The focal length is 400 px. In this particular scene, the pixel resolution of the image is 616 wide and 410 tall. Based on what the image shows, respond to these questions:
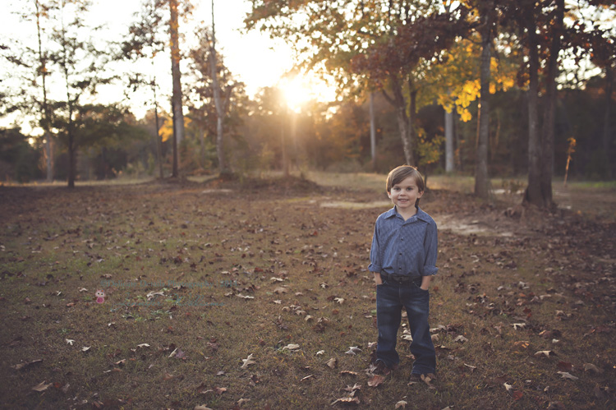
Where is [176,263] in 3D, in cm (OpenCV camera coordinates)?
(-232, 103, 711)

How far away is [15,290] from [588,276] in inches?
348

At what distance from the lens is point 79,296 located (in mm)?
5410

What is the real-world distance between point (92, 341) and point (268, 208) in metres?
10.6

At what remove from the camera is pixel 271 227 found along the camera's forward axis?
1105 centimetres

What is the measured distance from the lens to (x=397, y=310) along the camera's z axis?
12.0 ft

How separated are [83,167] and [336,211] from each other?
54.6 metres

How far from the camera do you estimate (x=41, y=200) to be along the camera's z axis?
610 inches

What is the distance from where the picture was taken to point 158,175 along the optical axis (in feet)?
97.8

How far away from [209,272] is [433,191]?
14.3 metres

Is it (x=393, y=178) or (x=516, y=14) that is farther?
(x=516, y=14)

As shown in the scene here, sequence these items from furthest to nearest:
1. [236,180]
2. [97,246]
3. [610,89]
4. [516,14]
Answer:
1. [610,89]
2. [236,180]
3. [516,14]
4. [97,246]

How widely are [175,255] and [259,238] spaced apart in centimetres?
239

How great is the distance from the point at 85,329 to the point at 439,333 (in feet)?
13.1

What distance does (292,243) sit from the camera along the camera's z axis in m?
9.22

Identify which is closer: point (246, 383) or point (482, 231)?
point (246, 383)

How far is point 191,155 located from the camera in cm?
3550

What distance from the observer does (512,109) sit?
36938mm

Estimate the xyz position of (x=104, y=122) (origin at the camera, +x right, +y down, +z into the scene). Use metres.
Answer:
(-10.50, -4.24, 20.84)

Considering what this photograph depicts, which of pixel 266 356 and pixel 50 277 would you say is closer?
pixel 266 356

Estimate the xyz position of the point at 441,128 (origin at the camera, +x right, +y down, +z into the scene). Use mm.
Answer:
(12549, -7182, 37938)

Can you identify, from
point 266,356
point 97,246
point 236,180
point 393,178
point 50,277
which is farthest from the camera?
point 236,180

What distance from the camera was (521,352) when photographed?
432 centimetres
